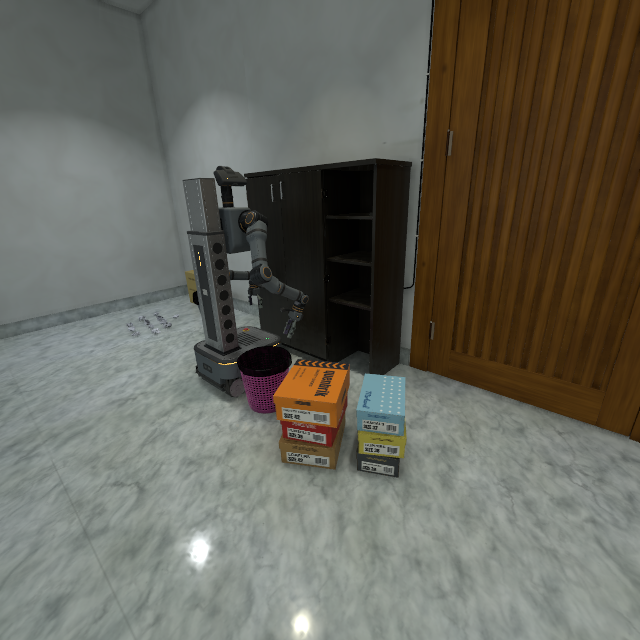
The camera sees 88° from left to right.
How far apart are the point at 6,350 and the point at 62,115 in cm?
209.8

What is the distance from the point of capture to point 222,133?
2.85 m

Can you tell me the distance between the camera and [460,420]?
1680 millimetres

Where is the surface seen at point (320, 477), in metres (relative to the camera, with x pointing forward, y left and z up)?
(1.369, -0.002, -0.656)

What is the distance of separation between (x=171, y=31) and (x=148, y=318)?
8.583 ft

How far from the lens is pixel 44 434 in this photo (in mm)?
1685

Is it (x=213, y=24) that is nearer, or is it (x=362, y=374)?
(x=362, y=374)

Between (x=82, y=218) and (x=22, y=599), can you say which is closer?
(x=22, y=599)

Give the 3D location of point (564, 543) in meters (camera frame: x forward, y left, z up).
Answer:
(1.082, -0.804, -0.735)

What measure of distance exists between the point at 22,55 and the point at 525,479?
4.48 meters

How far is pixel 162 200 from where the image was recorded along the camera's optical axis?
3689mm

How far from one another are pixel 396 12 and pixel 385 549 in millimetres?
2404

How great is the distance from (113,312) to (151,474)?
2708mm

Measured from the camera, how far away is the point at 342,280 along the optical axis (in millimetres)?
2148

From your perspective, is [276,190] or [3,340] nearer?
[276,190]

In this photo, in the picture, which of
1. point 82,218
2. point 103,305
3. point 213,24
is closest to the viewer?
point 213,24

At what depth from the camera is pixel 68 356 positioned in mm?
2546

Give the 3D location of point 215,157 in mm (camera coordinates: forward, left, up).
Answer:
(3015, 958, 1490)

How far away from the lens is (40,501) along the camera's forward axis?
1.30 metres

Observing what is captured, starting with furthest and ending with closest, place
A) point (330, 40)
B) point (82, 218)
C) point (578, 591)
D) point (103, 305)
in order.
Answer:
point (103, 305), point (82, 218), point (330, 40), point (578, 591)

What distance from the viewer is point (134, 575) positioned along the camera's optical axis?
3.387 feet

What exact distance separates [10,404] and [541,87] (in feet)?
10.49

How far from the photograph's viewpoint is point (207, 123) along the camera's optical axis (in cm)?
295.3
